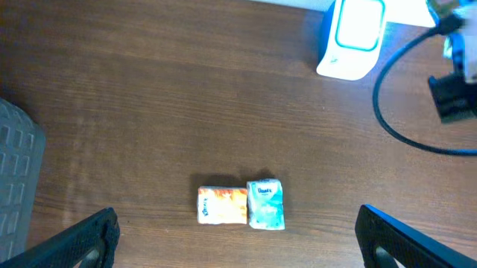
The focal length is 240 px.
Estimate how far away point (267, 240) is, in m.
0.39
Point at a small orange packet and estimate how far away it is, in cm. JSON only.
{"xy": [223, 205], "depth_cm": 36.1}
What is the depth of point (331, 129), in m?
0.43
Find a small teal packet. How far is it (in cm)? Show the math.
Pixel: (264, 204)
Endpoints: (264, 179), (267, 229)
Span in the image = sqrt((267 - 264)^2 + (229 - 179)^2) = 50 px
True span ≈ 7.3 cm
Depth = focal length * true span / span in the image = 240 * 7.3 / 50 = 35.0 cm
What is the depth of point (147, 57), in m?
0.43
